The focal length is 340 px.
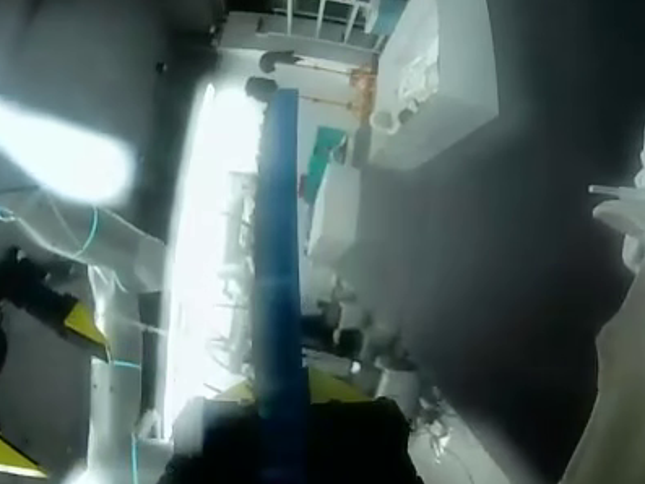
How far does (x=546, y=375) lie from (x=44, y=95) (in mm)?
3489

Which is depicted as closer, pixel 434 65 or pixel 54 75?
pixel 434 65

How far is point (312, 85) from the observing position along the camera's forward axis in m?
4.732

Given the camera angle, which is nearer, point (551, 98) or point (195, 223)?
point (551, 98)

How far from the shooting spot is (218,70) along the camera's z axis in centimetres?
465.9

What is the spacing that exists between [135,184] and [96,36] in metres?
2.241

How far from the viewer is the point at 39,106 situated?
6.719ft

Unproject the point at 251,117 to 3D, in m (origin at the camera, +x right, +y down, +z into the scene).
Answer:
(-1.017, -1.802, 4.666)

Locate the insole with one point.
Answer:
(280, 268)

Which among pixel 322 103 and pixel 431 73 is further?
pixel 322 103

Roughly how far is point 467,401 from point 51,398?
13.242ft

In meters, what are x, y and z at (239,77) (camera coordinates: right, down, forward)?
(-1.224, -2.508, 4.676)

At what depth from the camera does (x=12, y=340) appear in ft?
6.633

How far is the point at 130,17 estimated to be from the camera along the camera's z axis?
2.886 meters

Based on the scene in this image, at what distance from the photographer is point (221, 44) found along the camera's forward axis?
458.6cm

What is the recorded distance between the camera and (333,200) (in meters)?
1.304

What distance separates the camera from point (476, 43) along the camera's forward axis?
41.0cm

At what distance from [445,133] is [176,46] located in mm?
5427
